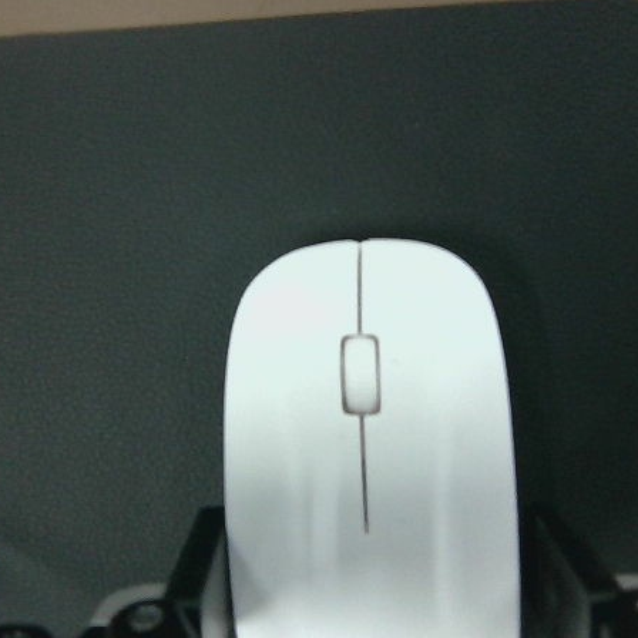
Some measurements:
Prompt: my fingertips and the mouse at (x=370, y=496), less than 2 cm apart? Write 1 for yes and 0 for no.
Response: 0

